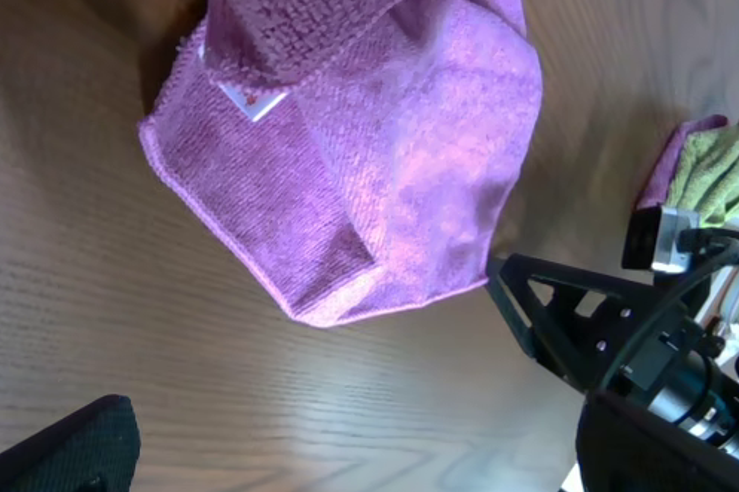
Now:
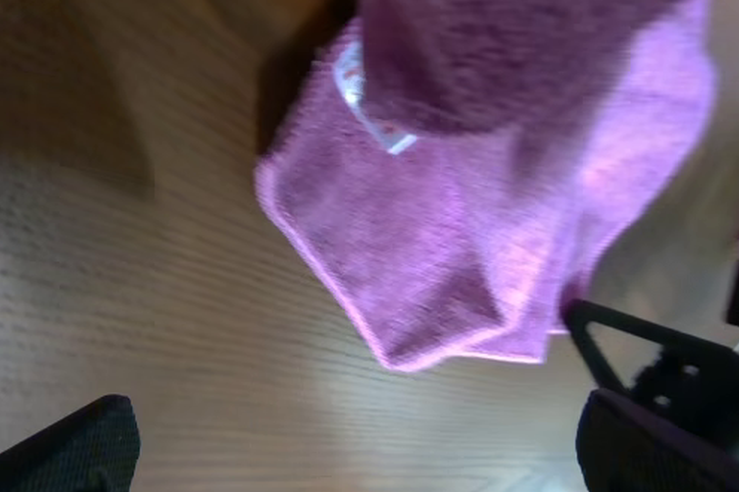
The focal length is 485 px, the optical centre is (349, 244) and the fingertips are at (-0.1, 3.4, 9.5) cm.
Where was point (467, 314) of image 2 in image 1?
[350, 260]
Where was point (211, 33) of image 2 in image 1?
[90, 25]
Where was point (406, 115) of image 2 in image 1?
[238, 77]
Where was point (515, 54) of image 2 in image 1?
[300, 26]
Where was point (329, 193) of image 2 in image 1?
[213, 160]
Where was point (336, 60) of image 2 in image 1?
[198, 46]
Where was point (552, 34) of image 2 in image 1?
[324, 12]
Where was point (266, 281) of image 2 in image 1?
[165, 238]
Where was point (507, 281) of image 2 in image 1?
[366, 222]
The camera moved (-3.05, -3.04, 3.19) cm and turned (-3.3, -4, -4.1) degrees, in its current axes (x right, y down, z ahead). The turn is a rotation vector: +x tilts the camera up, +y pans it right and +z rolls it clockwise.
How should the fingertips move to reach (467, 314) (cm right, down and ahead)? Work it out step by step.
Same point in image 1: (350, 260)
Lens distortion: small
Without the rotation = (350, 260) rotated by (3.3, 4, 4.1) degrees = (384, 233)
Parallax in x = 384 − 467 = -83 px
Pixels from centre = 384 − 349 = 35 px
Depth = (focal length × move right − pixels from centre × move ahead) ÷ parallax = (485 × (-3.05) − 35 × 3.19) ÷ (-83) = (-1479.25 − 111.65) ÷ (-83) = -1590.9 ÷ (-83) = 19.2 cm
Right of the camera = (x − centre x) × depth ÷ focal length = (467 − 349) × 19.2 ÷ 485 = 4.7 cm
Down from the camera = (y − centre y) × depth ÷ focal length = (314 − 244) × 19.2 ÷ 485 = 2.8 cm
Offset = (right, down, depth) − fingertips = (4.7, 2.8, 19.2) − (-0.1, 3.4, 9.5) = (4.8, -0.6, 9.7) cm
If I closed now, would that point be between the fingertips? no
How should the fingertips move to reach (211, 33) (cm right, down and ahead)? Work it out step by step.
Same point in image 1: (90, 25)
Lens distortion: small
Without the rotation = (90, 25) rotated by (3.3, 4, 4.1) degrees = (142, -18)
Parallax in x = 142 − 211 = -69 px
Pixels from centre = 142 − 349 = -207 px
Depth = (focal length × move right − pixels from centre × move ahead) ÷ parallax = (485 × (-3.05) − (-207) × 3.19) ÷ (-69) = (-1479.25 − (-660.33)) ÷ (-69) = -818.92 ÷ (-69) = 11.9 cm
Right of the camera = (x − centre x) × depth ÷ focal length = (211 − 349) × 11.9 ÷ 485 = -3.4 cm
Down from the camera = (y − centre y) × depth ÷ focal length = (33 − 244) × 11.9 ÷ 485 = -5.2 cm
Offset = (right, down, depth) − fingertips = (-3.4, -5.2, 11.9) − (-0.1, 3.4, 9.5) = (-3.3, -8.6, 2.4) cm
If I closed now, would that point be between the fingertips? no
